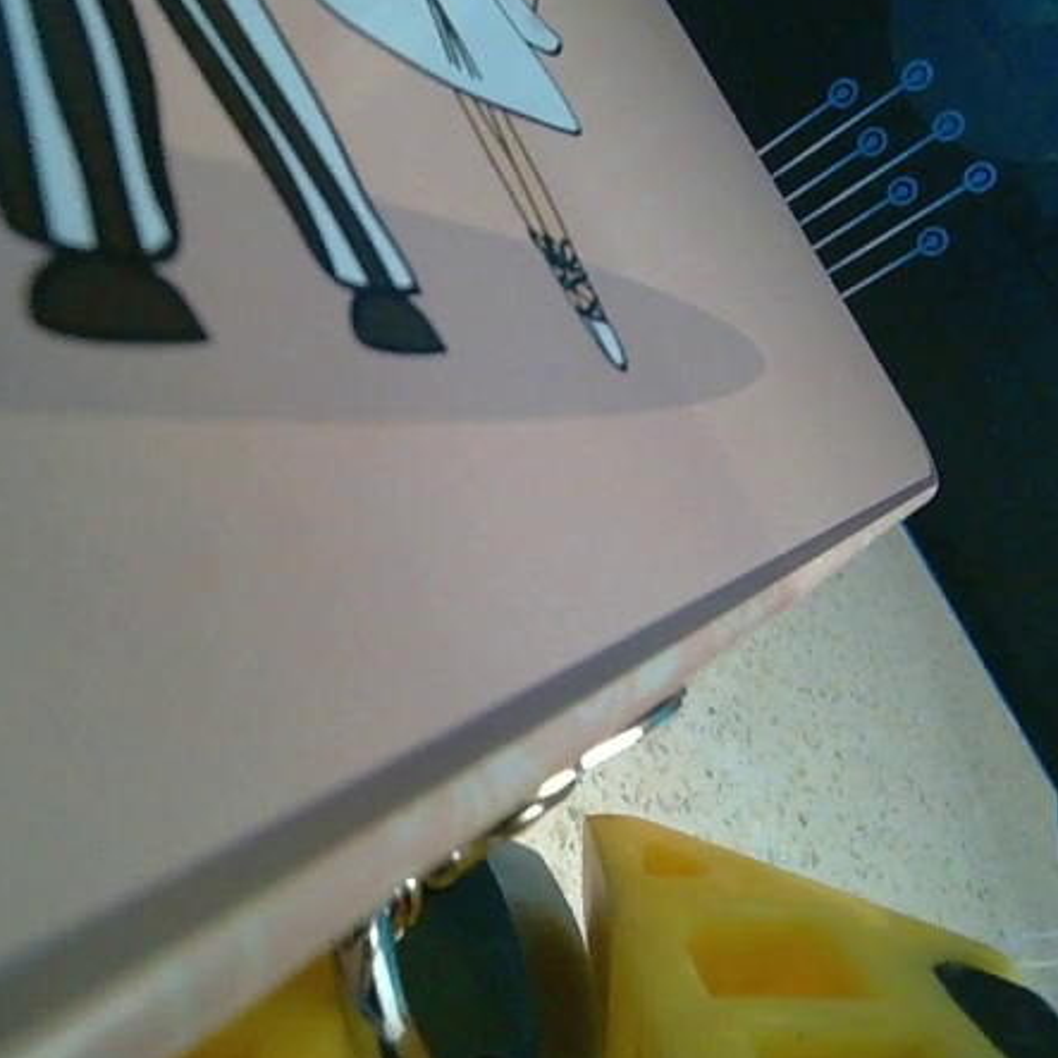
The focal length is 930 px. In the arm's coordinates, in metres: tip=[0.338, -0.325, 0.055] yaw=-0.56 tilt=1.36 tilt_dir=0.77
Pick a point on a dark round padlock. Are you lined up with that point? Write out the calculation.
Dark round padlock: pixel (469, 968)
Spot straight below the gripper: (235, 957)
Offset right in the picture ≈ -0.007 m (measured parallel to the ground, though from here the point appears right of the landing spot)
Offset up in the picture ≈ -0.013 m
Picture right, in the arm's axes = (cos(yaw), sin(yaw)) = (cos(-0.56), sin(-0.56)) = (0.847, -0.531)
Picture up, in the arm's axes = (-sin(yaw), cos(yaw)) = (0.531, 0.847)
Move = offset right * picture right + offset up * picture up = -0.007 * (0.847, -0.531) + (-0.013) * (0.531, 0.847) = (-0.013, -0.007) m
Target = tip + move = (0.338, -0.325) + (-0.013, -0.007) = (0.325, -0.332) m
Distance to move = sqrt((-0.013)^2 + (-0.007)^2) = 0.015 m
Lined up (within 0.02 m)? 0.015 < 0.02, so yes
